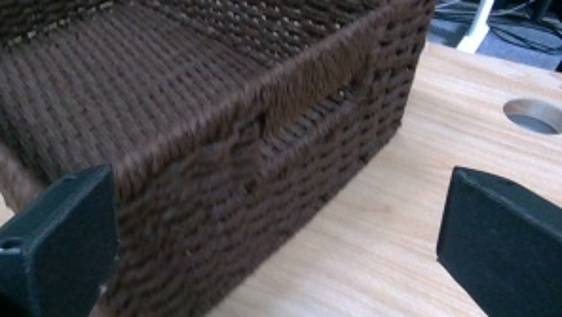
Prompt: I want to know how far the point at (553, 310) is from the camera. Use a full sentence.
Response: From the look of it, the point at (553, 310) is 7.1 centimeters from the camera.

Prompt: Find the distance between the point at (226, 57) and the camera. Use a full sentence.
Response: The scene depth at the point at (226, 57) is 40.9 centimeters.

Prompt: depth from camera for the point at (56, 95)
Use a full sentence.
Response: In this image, the depth of the point at (56, 95) is roughly 35.1 centimeters.

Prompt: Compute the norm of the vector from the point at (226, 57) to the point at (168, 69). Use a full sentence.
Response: The actual distance between the point at (226, 57) and the point at (168, 69) is close to 5.9 centimeters.

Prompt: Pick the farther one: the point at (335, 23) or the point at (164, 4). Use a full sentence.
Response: Comparing how far the point at (335, 23) and the point at (164, 4) are from the camera, the farther is the point at (164, 4).

